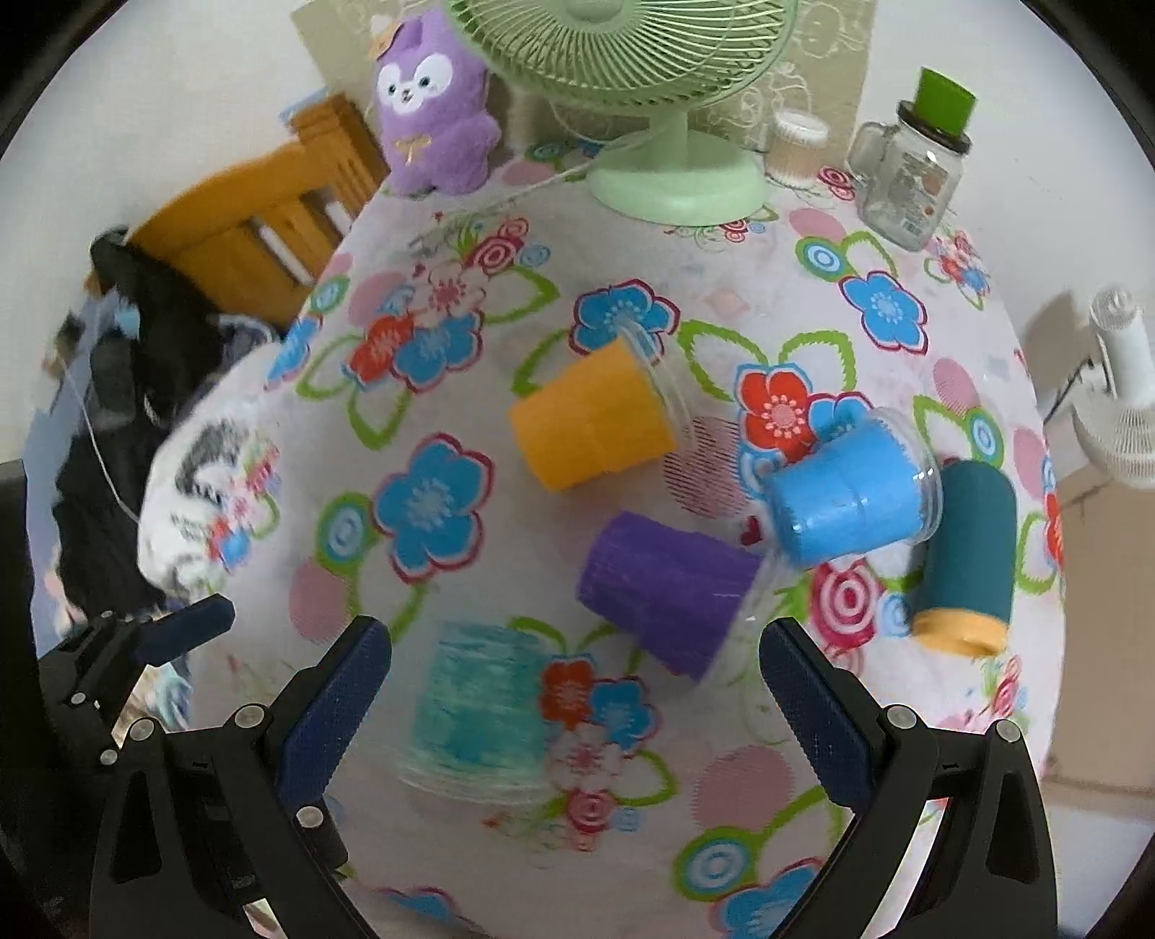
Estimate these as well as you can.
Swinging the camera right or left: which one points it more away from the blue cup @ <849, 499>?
left
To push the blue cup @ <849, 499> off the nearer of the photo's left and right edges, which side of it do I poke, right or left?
left
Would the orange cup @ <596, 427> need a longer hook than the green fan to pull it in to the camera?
no
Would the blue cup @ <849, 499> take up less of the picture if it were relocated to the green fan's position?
yes
